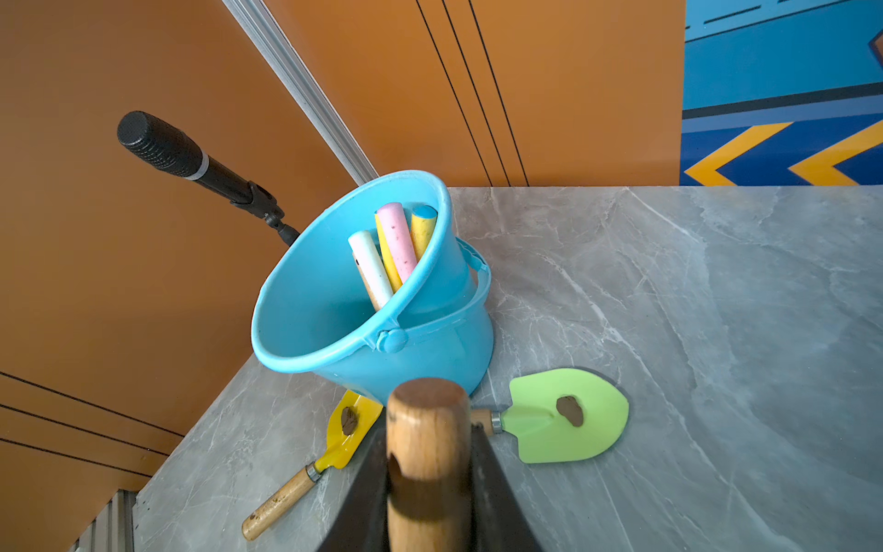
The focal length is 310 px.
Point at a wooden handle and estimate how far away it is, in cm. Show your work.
Location: (427, 409)
Edge pixels: (388, 465), (468, 464)
Apparent size = √((468 − 388)² + (465 − 464)²) = 80 px
Real size ≈ 1.9 cm
Distance from the camera = focal length × real size / apparent size = 310 × 1.9 / 80 = 7.4 cm
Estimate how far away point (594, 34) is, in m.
0.320
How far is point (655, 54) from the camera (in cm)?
30.5
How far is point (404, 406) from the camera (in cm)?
7.2
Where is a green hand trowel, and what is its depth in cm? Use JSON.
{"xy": [559, 435], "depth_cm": 26.7}
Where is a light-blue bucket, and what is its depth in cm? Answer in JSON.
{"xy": [320, 330], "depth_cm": 33.8}
